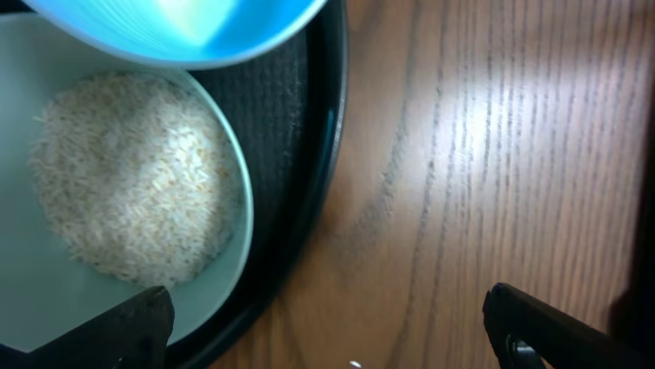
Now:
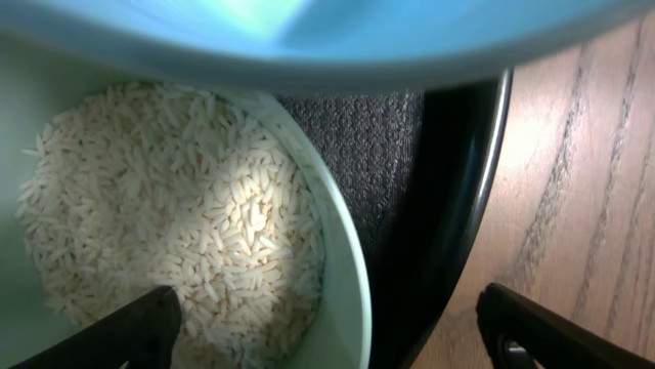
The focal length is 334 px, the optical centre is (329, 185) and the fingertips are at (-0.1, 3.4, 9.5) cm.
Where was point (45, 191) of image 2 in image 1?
[48, 147]
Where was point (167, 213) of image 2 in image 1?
[138, 158]
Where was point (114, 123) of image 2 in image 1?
[98, 99]
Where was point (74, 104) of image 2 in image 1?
[70, 85]
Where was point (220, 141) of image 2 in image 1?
[172, 111]
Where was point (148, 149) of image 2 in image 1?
[123, 116]
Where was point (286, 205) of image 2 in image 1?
[215, 151]
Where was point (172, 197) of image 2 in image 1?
[141, 147]
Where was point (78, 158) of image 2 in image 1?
[72, 123]
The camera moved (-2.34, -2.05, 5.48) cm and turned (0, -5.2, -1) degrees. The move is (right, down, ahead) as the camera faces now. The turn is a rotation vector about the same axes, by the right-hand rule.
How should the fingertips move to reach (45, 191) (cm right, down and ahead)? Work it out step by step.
Match in image 1: (48, 147)
Lens distortion: small
With the camera's turn undone = (48, 147) rotated by (0, 5.2, 1) degrees = (97, 145)
Disparity in x = 97 - 45 = 52 px
Pixels from centre = 97 - 329 = -232 px
Depth = (focal length * move right - pixels from centre * move ahead) / disparity = (334 * (-2.34) - (-232) * 5.48) / 52 = (-781.56 - (-1271.36)) / 52 = 489.8 / 52 = 9.4 cm
Right of the camera = (x - centre x) * depth / focal length = (45 - 329) * 9.4 / 334 = -8.0 cm
Down from the camera = (y - centre y) * depth / focal length = (191 - 185) * 9.4 / 334 = 0.2 cm
From the fingertips = (right, down, depth) - fingertips = (-8.0, 0.2, 9.4) - (-0.1, 3.4, 9.5) = (-7.9, -3.2, -0.1) cm
Between the fingers? no
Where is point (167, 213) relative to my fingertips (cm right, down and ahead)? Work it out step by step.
Match in image 1: (138, 158)
Lens distortion: small
With the camera's turn undone = (138, 158) rotated by (0, 5.2, 1) degrees = (177, 156)
Disparity in y = 156 - 213 = -57 px
Pixels from centre = 156 - 185 = -29 px
Depth = (focal length * move down - pixels from centre * move ahead) / disparity = (334 * (-2.05) - (-29) * 5.48) / (-57) = (-684.7 - (-158.92)) / (-57) = -525.78 / (-57) = 9.2 cm
Right of the camera = (x - centre x) * depth / focal length = (167 - 329) * 9.2 / 334 = -4.5 cm
Down from the camera = (y - centre y) * depth / focal length = (213 - 185) * 9.2 / 334 = 0.8 cm
From the fingertips = (right, down, depth) - fingertips = (-4.5, 0.8, 9.2) - (-0.1, 3.4, 9.5) = (-4.4, -2.6, -0.3) cm
Between the fingers? no
